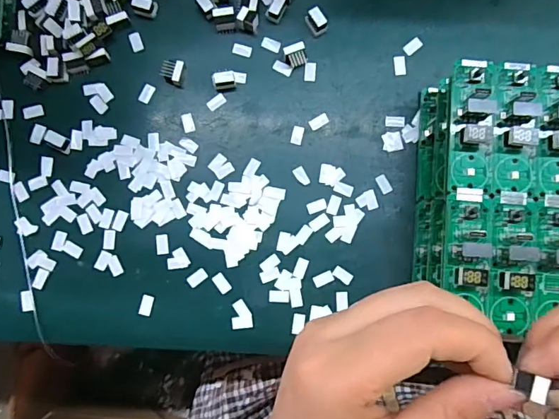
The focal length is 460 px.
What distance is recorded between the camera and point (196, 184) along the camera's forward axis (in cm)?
27.3

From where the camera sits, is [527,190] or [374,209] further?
[374,209]

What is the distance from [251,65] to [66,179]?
0.425ft

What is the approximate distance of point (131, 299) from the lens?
0.265 meters

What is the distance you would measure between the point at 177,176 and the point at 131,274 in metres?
0.063

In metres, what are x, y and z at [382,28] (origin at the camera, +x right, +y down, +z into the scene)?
(0.062, -0.110, 0.280)

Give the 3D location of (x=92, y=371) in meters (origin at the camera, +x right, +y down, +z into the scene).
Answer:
(-0.348, 0.301, 0.860)

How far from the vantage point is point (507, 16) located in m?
0.280

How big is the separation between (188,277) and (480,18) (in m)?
0.233

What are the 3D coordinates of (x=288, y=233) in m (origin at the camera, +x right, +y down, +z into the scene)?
(0.005, 0.014, 0.270)

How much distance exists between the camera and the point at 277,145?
275 mm

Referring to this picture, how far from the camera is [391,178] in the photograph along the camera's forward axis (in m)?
0.274

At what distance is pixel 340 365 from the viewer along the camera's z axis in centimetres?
15.3

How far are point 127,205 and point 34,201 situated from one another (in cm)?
5.5

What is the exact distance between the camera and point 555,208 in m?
0.227

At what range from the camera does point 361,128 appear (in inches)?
10.86

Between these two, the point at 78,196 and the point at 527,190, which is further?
the point at 78,196

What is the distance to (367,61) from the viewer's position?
27.9 centimetres

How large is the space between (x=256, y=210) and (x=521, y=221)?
0.458 ft

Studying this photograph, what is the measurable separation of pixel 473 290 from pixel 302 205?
102 mm

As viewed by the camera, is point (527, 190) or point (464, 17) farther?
point (464, 17)
